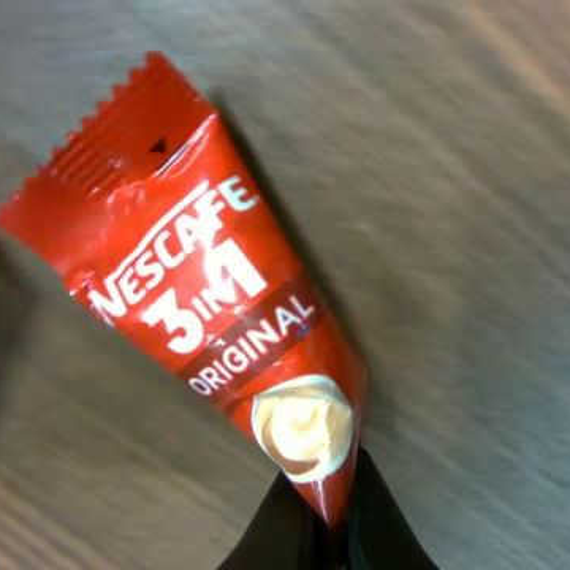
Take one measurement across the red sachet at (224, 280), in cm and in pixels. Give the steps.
Actual size: about 5.9 cm
Edges: (73, 133), (362, 415)
Size in pixels = sqrt((362 - 73)^2 + (415 - 133)^2) = 404 px
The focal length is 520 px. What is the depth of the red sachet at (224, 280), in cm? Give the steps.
Depth = focal length * actual size / size in pixels = 520 * 5.9 / 404 = 7.6 cm
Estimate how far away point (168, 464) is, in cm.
10.2
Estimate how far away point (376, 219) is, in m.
0.085
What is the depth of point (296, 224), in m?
0.086
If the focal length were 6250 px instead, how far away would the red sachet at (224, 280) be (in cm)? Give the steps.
Depth = focal length * actual size / size in pixels = 6250 * 5.9 / 404 = 91.3 cm
